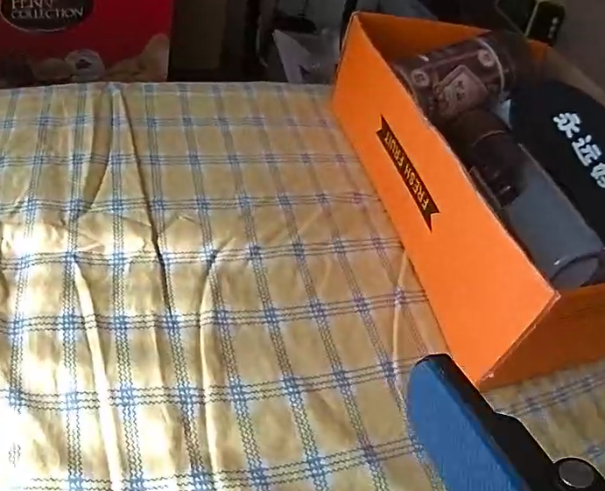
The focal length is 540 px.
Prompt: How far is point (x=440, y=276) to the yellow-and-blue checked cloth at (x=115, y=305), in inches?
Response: About 7.7 in

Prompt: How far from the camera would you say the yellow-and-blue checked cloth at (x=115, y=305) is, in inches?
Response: About 11.3 in

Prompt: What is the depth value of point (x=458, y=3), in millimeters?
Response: About 978 mm

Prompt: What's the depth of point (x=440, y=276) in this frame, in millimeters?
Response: About 330 mm

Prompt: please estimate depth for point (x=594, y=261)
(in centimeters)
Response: About 30.7 cm

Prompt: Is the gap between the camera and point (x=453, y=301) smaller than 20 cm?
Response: No

